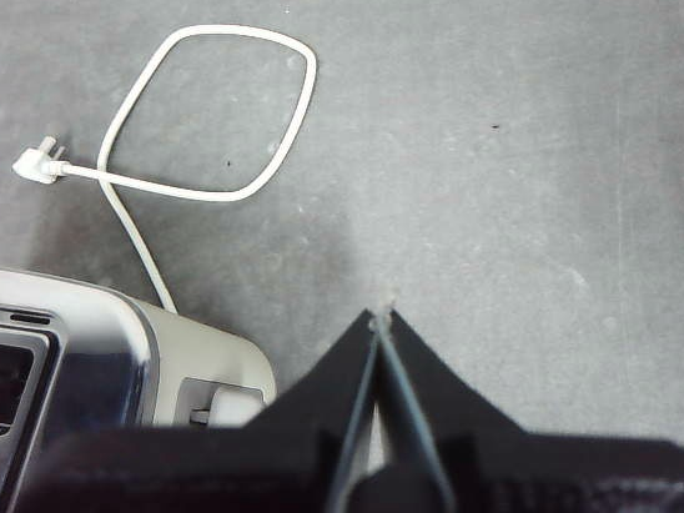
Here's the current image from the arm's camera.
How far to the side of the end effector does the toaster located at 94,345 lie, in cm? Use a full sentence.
Compared with the fingertips, the toaster located at 94,345 sits off to the side by 12.8 centimetres to the left.

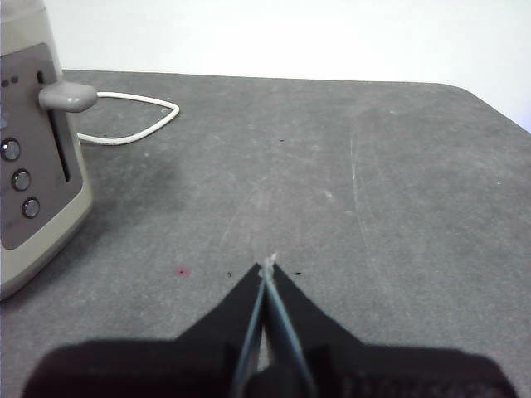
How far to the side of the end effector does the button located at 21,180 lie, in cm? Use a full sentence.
Compared with the fingertips, the button located at 21,180 sits off to the side by 15.2 centimetres to the left.

